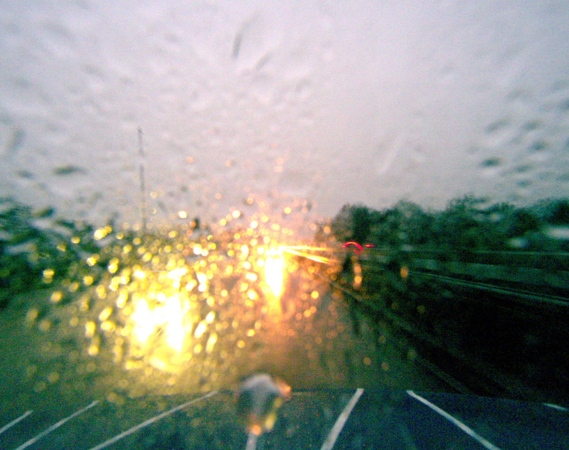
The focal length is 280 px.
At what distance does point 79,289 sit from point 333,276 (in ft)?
37.3

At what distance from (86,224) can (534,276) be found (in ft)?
189

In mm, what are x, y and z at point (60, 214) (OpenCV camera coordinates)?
(-38853, -1811, 46574)

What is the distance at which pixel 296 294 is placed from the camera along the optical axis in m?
9.28

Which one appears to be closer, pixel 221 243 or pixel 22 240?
pixel 22 240

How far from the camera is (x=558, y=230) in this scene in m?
30.8

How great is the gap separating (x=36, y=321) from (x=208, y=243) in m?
48.7

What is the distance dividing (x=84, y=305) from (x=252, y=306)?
536 cm

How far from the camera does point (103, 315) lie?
269 inches

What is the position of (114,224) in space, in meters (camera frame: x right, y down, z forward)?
(-36.84, 0.04, 58.89)

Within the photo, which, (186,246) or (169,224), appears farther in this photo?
(169,224)

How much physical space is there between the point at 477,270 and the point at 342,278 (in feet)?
26.0

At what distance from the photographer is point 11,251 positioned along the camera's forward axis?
34532 millimetres

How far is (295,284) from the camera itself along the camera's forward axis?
11.8 metres

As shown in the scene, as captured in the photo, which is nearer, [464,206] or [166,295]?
[166,295]

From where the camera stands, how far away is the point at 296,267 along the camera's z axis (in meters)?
19.4

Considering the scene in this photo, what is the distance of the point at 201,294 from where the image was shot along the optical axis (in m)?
9.61

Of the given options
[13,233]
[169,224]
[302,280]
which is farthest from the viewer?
[169,224]

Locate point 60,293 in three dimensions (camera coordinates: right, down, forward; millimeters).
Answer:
(-9000, 2747, 10572)

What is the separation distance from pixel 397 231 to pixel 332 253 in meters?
66.9

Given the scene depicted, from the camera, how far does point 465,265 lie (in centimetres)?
471

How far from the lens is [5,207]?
95.9 feet

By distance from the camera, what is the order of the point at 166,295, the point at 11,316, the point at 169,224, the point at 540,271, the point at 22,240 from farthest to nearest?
the point at 169,224 → the point at 22,240 → the point at 166,295 → the point at 11,316 → the point at 540,271
